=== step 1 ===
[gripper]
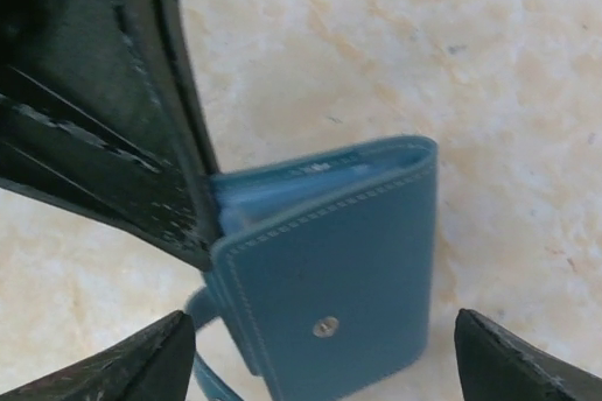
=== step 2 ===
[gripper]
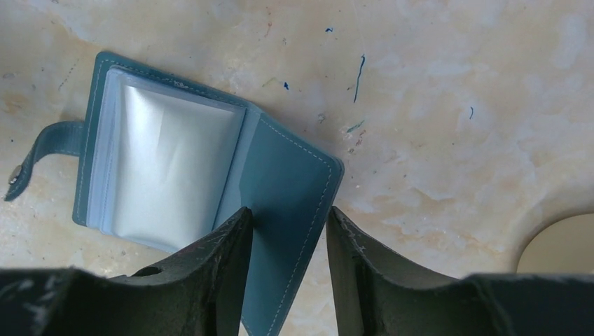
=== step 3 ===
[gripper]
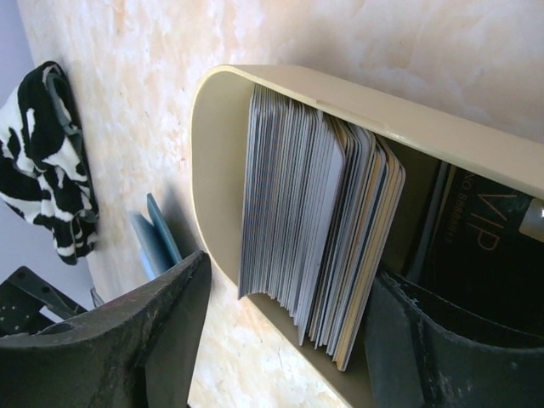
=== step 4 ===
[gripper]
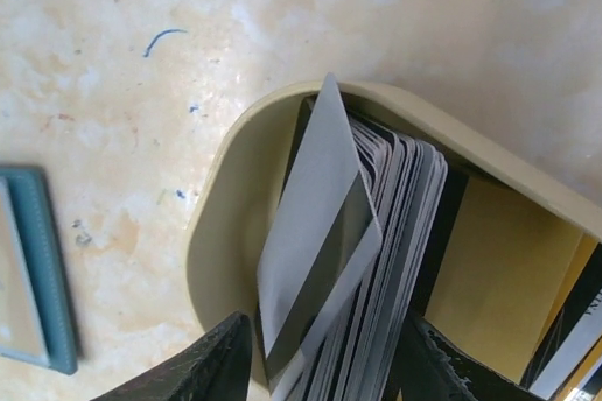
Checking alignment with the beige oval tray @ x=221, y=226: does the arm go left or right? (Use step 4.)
left
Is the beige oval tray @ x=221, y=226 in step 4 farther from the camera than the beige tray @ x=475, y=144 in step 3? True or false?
true
